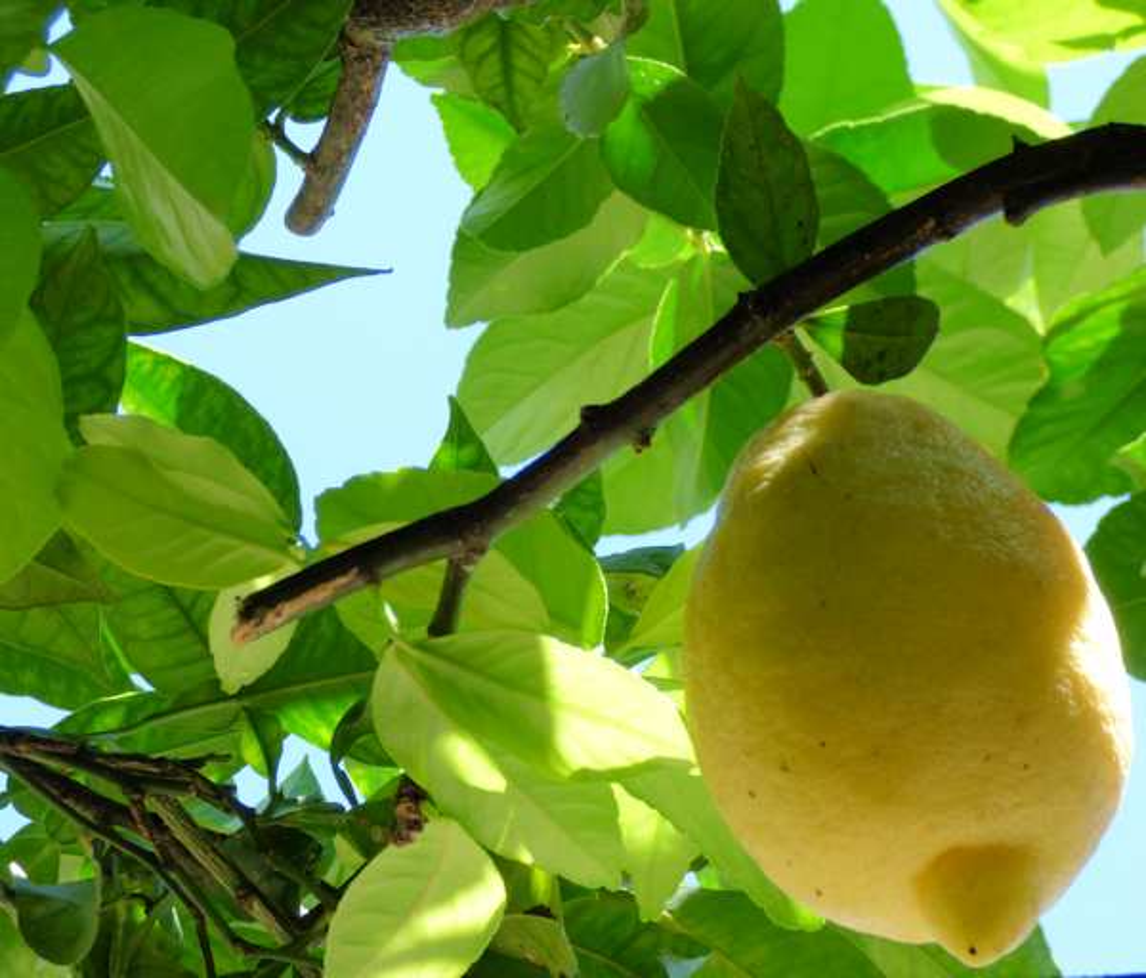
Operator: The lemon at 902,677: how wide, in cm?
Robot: around 8.6 cm
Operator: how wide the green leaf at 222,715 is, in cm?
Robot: around 4.3 cm
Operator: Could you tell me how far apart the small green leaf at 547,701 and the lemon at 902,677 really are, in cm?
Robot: around 8.4 cm
